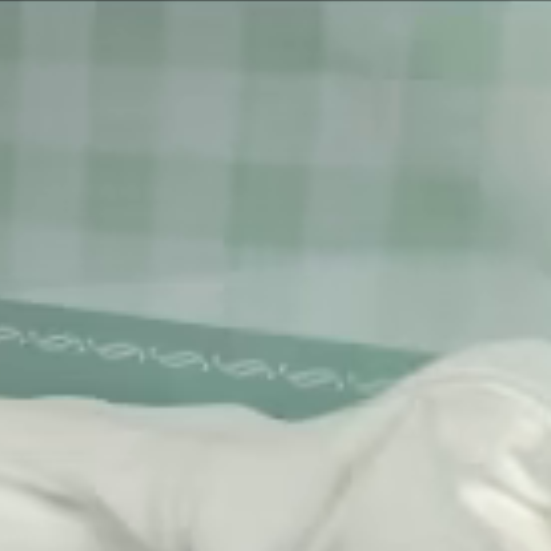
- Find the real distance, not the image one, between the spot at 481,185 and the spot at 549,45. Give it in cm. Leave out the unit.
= 6.8
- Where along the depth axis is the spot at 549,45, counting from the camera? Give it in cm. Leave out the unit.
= 44.4
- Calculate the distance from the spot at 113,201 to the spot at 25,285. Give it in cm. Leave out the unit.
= 6.9
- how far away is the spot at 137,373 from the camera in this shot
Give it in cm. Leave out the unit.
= 49.4
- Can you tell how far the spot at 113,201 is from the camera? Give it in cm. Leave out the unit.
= 49.6
